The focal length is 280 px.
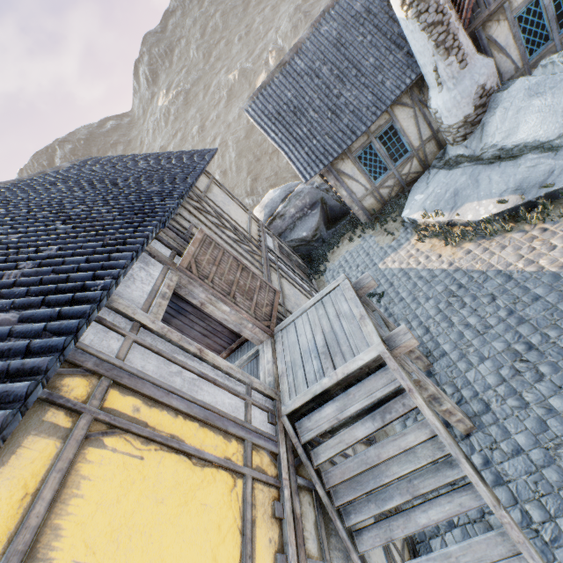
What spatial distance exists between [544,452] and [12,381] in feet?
20.8

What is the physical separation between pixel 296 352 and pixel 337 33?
10277 millimetres

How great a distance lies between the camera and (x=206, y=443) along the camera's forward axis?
2982mm

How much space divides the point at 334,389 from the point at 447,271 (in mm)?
5245

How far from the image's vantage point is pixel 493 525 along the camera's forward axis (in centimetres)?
409

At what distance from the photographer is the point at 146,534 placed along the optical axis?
6.94 ft

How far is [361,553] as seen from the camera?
329 cm

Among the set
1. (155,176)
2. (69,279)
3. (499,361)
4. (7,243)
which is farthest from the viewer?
(155,176)

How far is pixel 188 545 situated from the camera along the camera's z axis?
2.27 metres

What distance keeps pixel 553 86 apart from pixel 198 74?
85988mm

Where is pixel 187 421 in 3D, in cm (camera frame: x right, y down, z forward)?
(-99, 149, 298)

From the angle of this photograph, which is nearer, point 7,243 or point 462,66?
point 7,243

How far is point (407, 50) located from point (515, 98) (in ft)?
11.0

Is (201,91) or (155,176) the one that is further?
(201,91)

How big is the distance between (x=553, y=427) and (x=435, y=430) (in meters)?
2.75

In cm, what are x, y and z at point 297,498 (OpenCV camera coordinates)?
(19, 257, 333)

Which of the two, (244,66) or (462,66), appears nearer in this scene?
(462,66)

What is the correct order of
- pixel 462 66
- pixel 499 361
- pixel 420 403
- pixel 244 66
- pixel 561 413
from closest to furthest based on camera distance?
1. pixel 420 403
2. pixel 561 413
3. pixel 499 361
4. pixel 462 66
5. pixel 244 66

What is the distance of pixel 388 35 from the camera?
859 cm

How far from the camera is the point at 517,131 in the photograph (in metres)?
7.19

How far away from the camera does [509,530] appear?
2672mm

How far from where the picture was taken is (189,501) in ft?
8.16

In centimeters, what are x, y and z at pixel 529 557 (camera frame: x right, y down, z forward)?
(227, 253, 258)
